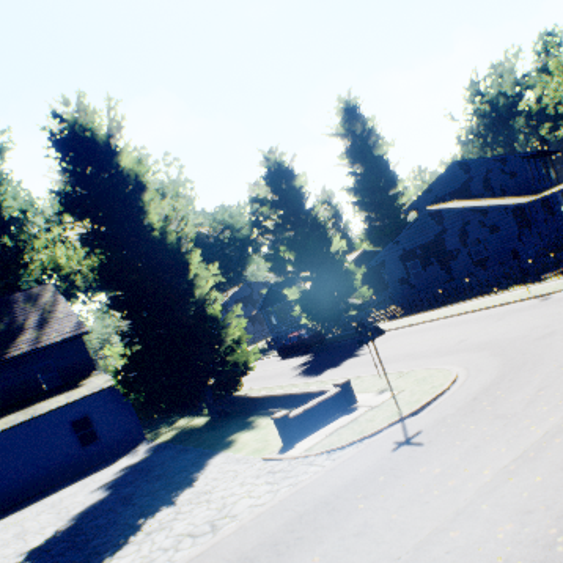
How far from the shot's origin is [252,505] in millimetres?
10910

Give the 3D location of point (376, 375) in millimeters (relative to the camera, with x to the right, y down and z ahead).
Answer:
(3778, 3743, 19241)

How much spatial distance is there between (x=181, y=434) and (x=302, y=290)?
19.7m

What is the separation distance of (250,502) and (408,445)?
3.86 metres

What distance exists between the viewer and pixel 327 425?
14.8m

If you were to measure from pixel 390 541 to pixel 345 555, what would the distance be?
2.47 feet

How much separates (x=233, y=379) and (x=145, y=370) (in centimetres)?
405

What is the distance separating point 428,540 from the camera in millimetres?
6718

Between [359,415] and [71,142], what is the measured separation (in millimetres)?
17262

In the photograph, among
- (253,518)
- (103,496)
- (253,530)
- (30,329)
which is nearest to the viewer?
(253,530)

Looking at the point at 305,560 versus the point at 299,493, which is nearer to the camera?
the point at 305,560

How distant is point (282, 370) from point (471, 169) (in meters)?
25.3

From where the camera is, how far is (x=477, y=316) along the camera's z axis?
23.8m

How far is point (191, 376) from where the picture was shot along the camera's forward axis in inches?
883

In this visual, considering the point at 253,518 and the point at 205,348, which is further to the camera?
the point at 205,348

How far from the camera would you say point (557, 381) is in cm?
1090

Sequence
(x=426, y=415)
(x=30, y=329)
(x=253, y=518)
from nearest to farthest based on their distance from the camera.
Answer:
(x=253, y=518)
(x=426, y=415)
(x=30, y=329)

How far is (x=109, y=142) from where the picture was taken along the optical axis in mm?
24064

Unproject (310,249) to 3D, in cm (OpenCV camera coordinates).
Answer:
(244, -229, 4047)

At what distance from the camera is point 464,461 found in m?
8.76

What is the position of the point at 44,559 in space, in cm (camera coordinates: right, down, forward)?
(-644, 762, 1340)

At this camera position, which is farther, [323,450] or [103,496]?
[103,496]

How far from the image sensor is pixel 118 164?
23808mm
